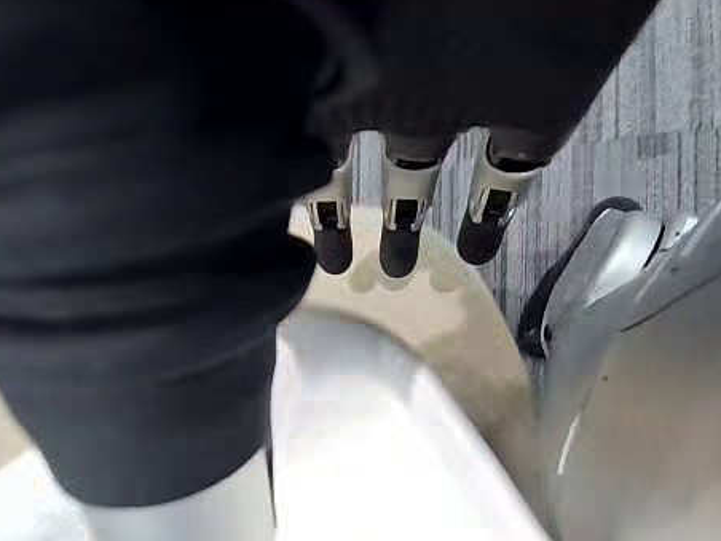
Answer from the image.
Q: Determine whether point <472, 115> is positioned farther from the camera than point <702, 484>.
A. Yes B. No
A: B
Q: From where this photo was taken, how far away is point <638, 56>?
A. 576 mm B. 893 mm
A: A
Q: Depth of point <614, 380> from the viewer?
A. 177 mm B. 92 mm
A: A
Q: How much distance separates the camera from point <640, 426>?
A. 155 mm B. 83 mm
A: A
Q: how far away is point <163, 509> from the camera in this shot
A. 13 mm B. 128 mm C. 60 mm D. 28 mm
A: C
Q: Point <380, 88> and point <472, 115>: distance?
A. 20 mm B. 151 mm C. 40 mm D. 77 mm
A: A
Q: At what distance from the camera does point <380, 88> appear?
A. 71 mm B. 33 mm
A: A
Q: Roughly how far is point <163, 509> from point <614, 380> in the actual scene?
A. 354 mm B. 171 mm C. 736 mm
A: B
